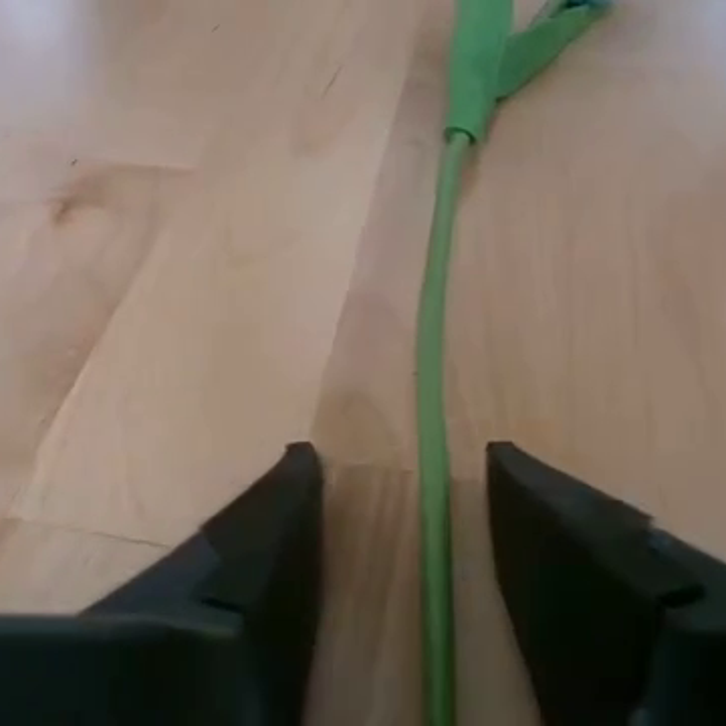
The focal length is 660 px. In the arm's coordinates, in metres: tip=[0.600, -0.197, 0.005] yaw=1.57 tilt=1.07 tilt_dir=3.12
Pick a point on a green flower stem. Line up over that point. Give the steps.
Green flower stem: pixel (436, 345)
Where the gripper would land: (398, 483)
Offset right in the image ≈ 0.008 m
Offset up in the image ≈ 0.024 m
Image right, in the arm's axes = (cos(yaw), sin(yaw)) = (cos(1.57), sin(1.57)) = (0.001, 1.000)
Image up, in the arm's axes = (-sin(yaw), cos(yaw)) = (-1.000, 0.001)
Move = offset right × image right + offset up × image up = 0.008 × (0.001, 1.000) + 0.024 × (-1.000, 0.001) = (-0.024, 0.008) m
Goal = tip + move = (0.600, -0.197) + (-0.024, 0.008) = (0.576, -0.189) m
Distance to move = √((-0.024)² + 0.008²) = 0.025 m
Lined up to begin with (within 0.02 m)? 0.025 ≥ 0.02, so no
